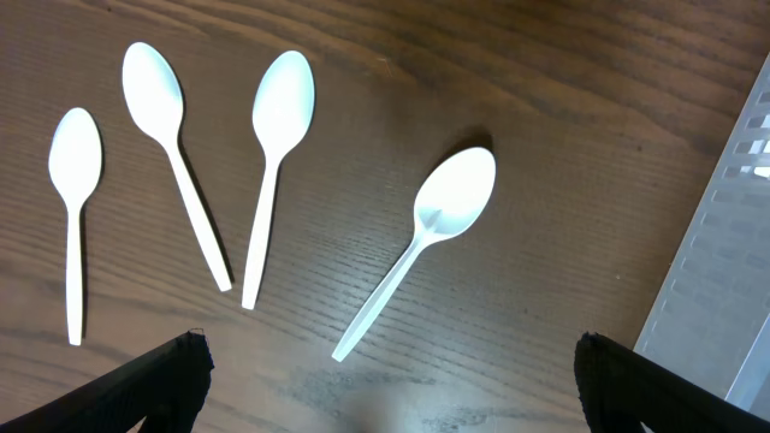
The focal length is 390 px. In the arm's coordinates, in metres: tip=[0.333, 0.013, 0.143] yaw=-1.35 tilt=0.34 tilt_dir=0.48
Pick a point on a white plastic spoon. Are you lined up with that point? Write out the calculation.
White plastic spoon: pixel (455, 191)
Where the gripper would land: (409, 239)
Gap right in the picture: about 0.026 m
Gap up in the picture: about 0.031 m
Picture right, in the arm's axes = (cos(yaw), sin(yaw)) = (cos(-1.35), sin(-1.35)) = (0.219, -0.976)
Picture up, in the arm's axes = (-sin(yaw), cos(yaw)) = (0.976, 0.219)
Move = gap right * picture right + gap up * picture up = 0.026 * (0.219, -0.976) + 0.031 * (0.976, 0.219) = (0.036, -0.019) m
New position = tip + move = (0.333, 0.013) + (0.036, -0.019) = (0.369, -0.006) m
Length of the move = sqrt(0.036^2 + (-0.019)^2) = 0.041 m
Lined up (within 0.02 m)? 0.041 >= 0.02, so no
